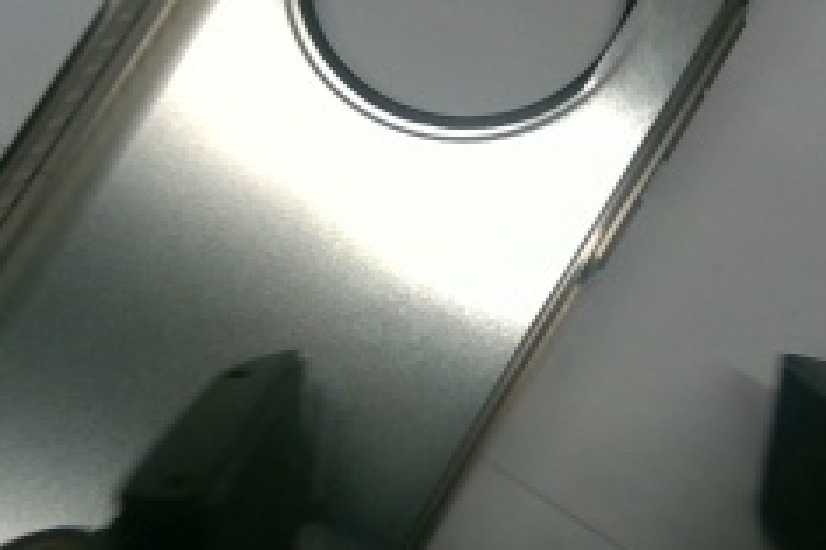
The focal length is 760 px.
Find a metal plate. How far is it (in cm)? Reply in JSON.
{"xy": [229, 215], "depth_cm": 11.6}
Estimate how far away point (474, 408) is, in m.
0.110
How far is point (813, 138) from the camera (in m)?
0.113
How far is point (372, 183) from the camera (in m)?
0.115
